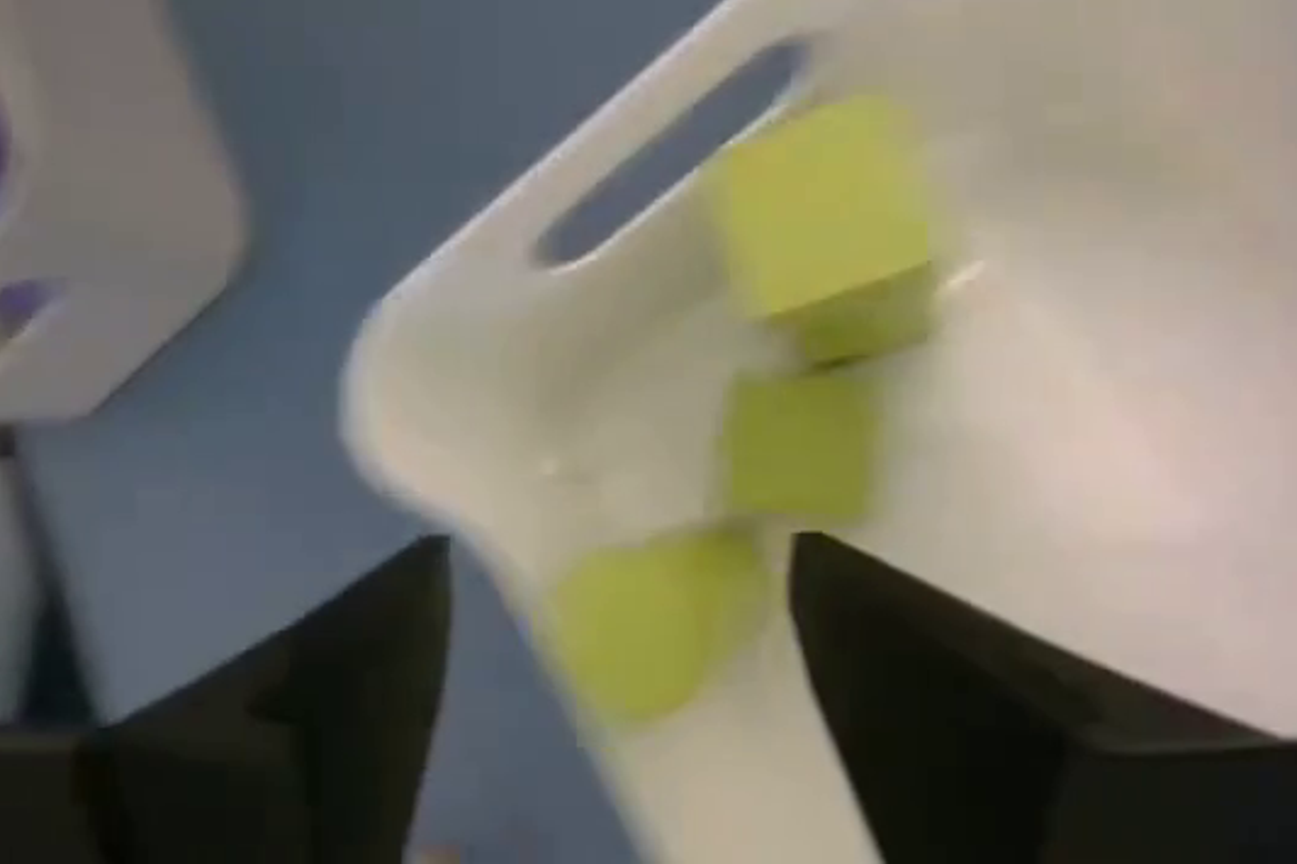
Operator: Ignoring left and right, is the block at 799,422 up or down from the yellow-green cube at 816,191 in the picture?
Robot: Down
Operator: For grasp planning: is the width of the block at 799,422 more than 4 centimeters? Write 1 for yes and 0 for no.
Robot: 0
